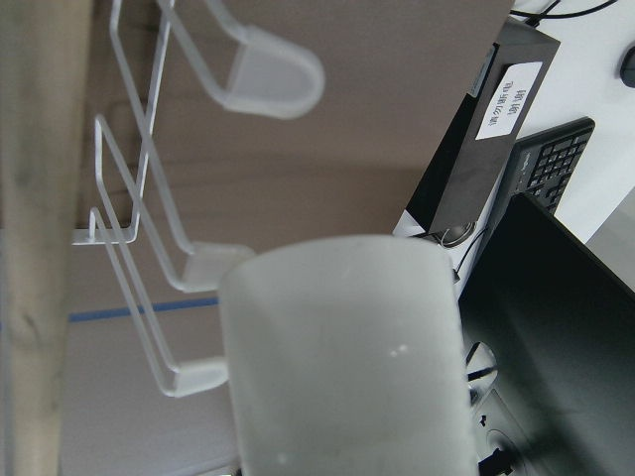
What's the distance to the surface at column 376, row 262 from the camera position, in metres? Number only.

0.119

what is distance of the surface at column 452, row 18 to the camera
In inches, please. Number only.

12.5

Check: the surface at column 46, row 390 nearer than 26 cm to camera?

Yes.

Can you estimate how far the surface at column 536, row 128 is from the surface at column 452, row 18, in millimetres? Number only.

367

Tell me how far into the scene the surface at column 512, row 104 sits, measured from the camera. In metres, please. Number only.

0.465

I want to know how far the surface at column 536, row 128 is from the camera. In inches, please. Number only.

24.6

